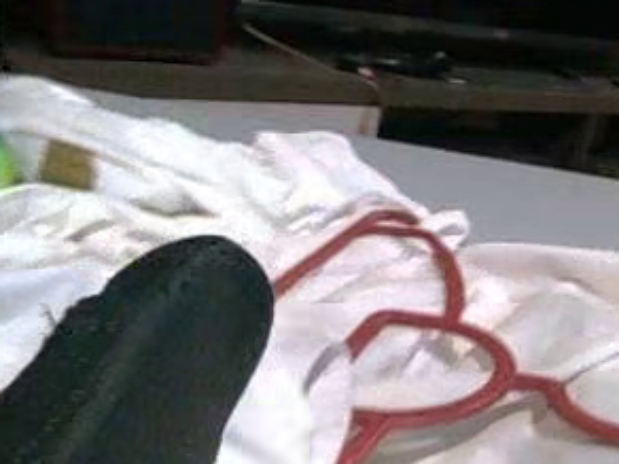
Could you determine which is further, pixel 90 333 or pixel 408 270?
pixel 408 270

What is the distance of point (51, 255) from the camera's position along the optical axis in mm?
368

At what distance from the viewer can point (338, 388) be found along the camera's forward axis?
28.5cm

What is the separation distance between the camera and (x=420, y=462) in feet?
0.887

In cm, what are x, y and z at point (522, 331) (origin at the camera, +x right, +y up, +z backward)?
(8.8, -4.1, -34.6)

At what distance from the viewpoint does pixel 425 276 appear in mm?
414

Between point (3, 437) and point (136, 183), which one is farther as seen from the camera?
point (136, 183)

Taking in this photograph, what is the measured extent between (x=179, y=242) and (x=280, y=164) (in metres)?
0.427

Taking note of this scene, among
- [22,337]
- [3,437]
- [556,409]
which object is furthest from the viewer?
[556,409]

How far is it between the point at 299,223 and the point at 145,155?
8.7 cm

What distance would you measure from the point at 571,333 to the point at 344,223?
0.176 m

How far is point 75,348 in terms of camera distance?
2.97 inches

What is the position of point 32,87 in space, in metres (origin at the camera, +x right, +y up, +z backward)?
(-0.154, 0.082, -0.515)

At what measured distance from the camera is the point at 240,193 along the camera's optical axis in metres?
0.457

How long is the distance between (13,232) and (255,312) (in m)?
0.298

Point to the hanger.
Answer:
[488,373]

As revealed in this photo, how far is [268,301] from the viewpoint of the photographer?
109 millimetres

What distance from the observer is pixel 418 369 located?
32.3 cm
